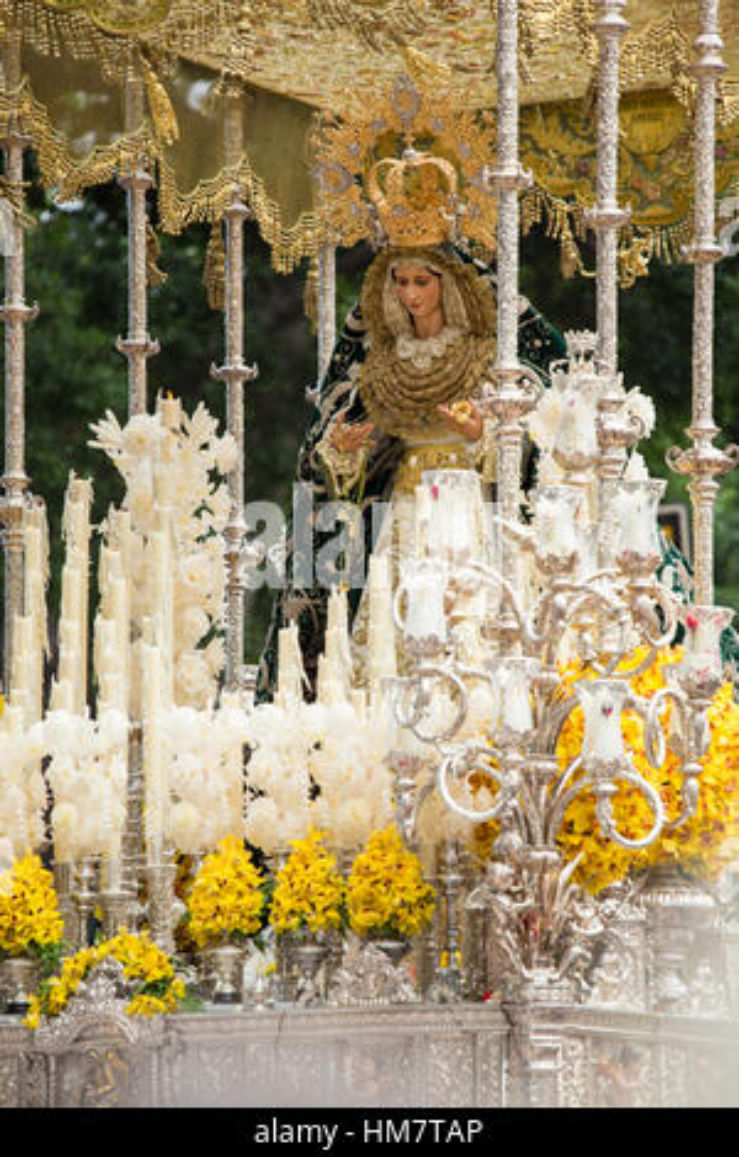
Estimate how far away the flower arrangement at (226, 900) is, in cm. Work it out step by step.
Opposite edges: (226, 837), (226, 944)
Physical span ≈ 26.0 cm
Span in pixels = 944 - 837 = 107 px
Focal length ≈ 5530 px
Depth = focal length × physical span / span in pixels = 5530 × 26.0 / 107 = 1343.7 cm
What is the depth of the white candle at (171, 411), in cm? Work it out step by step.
Opposite edges: (165, 393), (175, 431)
Physical span ≈ 10.9 cm
Span in pixels = √((175 - 165)² + (431 - 393)²) = 39 px
Depth = focal length × physical span / span in pixels = 5530 × 10.9 / 39 = 1545.6 cm
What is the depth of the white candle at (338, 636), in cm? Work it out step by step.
Opposite edges: (334, 589), (340, 696)
Physical span ≈ 27.6 cm
Span in pixels = √((340 - 334)² + (696 - 589)²) = 107 px
Depth = focal length × physical span / span in pixels = 5530 × 27.6 / 107 = 1426.4 cm
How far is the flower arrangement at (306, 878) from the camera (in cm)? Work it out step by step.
Opposite edges: (315, 830), (315, 939)
Physical span ≈ 26.2 cm
Span in pixels = 939 - 830 = 109 px
Depth = focal length × physical span / span in pixels = 5530 × 26.2 / 109 = 1329.2 cm
